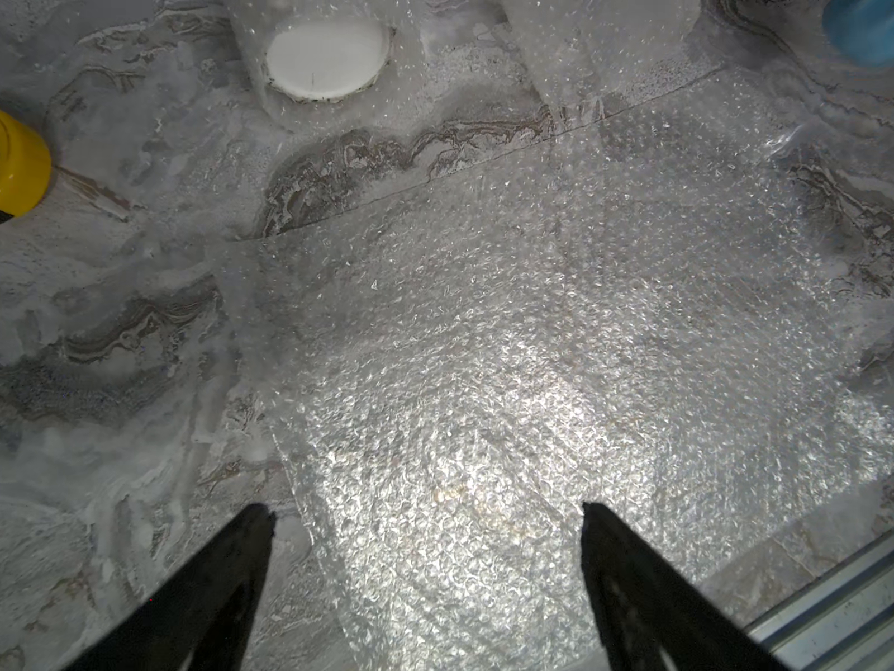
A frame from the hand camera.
What move in the plane perpendicular to the gripper's axis makes the tool tip face the tape measure @ x=4, y=171 head-on?
[1] right: 22.6 cm, down: 6.6 cm
[2] left: 22.6 cm, up: 6.6 cm
[3] left: 22.6 cm, down: 6.6 cm
[4] right: 22.6 cm, up: 6.6 cm

2

Gripper needs to go left or right to reach the bubble wrap @ x=551, y=331?
[1] left
[2] right

2

How far does the camera sit from the tape measure @ x=4, y=171?
[1] 27.6 cm
[2] 38.6 cm
[3] 19.7 cm
[4] 54.1 cm

3

Is the bubble wrap @ x=551, y=331 still farther away than 24 cm along the line the tool tip is pointing?
[1] Yes
[2] No

2

